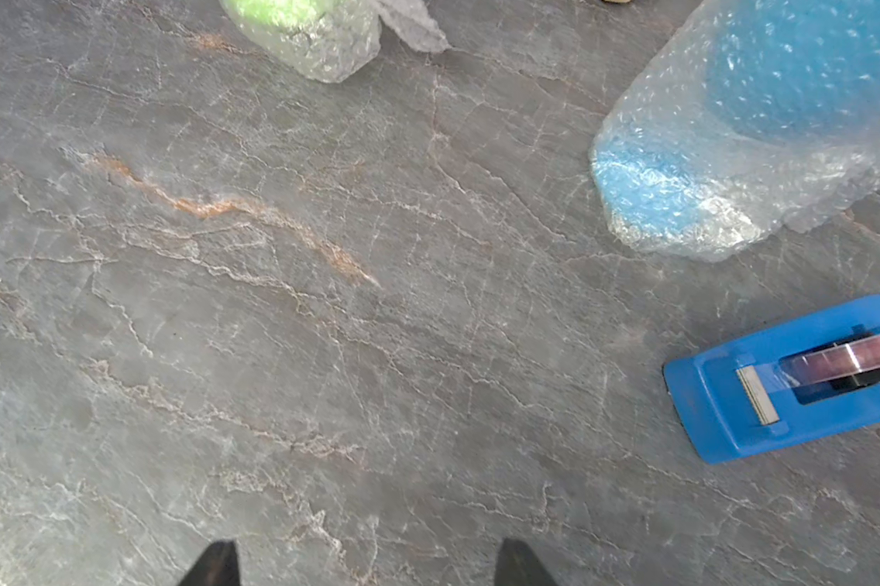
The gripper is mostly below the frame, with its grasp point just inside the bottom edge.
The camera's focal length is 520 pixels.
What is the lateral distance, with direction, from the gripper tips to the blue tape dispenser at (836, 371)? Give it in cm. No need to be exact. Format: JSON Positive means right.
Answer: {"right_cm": 22}
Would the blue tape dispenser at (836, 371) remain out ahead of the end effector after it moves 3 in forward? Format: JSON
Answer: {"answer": true}
